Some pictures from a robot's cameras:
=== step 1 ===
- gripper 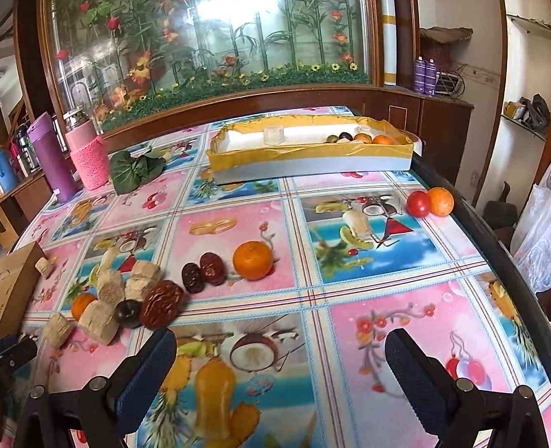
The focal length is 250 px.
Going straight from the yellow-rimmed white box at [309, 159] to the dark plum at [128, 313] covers 272 mm.
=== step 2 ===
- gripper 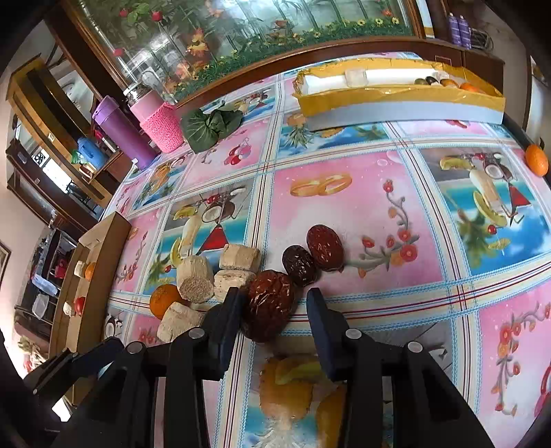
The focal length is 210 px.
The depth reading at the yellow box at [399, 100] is 157 mm.
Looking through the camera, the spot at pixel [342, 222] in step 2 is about 148 mm away.
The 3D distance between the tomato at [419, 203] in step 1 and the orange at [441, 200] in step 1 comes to 30 mm.
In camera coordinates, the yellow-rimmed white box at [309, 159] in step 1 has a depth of 324 mm.
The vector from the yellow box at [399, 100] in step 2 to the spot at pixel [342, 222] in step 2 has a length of 157 mm.
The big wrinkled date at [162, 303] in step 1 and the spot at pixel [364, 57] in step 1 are 1489 mm apart.
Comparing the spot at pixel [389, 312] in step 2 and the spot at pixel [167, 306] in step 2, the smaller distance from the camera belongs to the spot at pixel [389, 312] in step 2.
